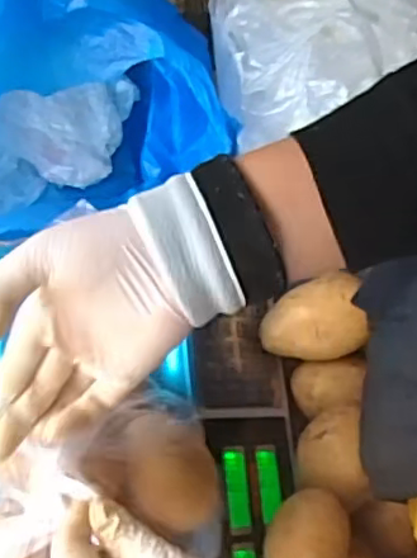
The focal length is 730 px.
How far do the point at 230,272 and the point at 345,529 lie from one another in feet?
0.938

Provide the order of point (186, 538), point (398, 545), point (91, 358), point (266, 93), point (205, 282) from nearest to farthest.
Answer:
point (205, 282) → point (91, 358) → point (186, 538) → point (266, 93) → point (398, 545)

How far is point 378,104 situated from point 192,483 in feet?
0.888

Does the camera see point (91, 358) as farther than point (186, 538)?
No

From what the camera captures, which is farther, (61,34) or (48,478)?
(61,34)

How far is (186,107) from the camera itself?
1.992 ft

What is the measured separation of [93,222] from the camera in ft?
1.183

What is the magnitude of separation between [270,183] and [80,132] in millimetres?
345

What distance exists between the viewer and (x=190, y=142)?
62.7 cm

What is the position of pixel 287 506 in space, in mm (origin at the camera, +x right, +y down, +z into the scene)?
(58, 169, 569)

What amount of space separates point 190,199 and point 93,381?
0.131 meters

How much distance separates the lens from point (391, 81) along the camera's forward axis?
391 mm

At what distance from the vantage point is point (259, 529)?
1.961ft

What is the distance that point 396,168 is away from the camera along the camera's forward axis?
37.4 cm

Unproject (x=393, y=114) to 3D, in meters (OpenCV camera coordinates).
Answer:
(0.096, -0.085, 0.375)

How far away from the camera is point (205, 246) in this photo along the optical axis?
351 millimetres

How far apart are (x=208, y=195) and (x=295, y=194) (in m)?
0.044

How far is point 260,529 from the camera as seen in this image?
1.961ft

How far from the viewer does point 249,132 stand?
58.8 cm

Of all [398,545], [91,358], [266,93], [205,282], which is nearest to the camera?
[205,282]

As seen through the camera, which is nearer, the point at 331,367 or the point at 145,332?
the point at 145,332

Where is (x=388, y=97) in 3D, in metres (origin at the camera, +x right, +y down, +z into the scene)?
(0.095, -0.097, 0.384)

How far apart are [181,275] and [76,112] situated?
35.9 centimetres
